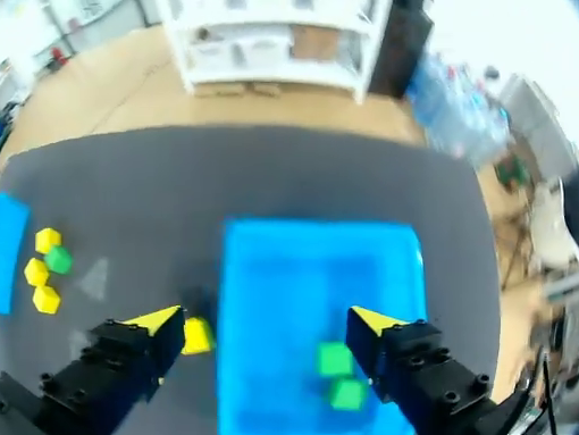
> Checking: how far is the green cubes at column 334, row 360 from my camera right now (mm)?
185 mm
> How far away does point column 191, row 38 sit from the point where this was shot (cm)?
98.8 cm
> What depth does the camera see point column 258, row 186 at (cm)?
29.0 cm
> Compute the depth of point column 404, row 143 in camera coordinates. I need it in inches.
13.0 in
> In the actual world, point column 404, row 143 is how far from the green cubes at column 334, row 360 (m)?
0.315 m
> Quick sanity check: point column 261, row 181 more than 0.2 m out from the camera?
yes
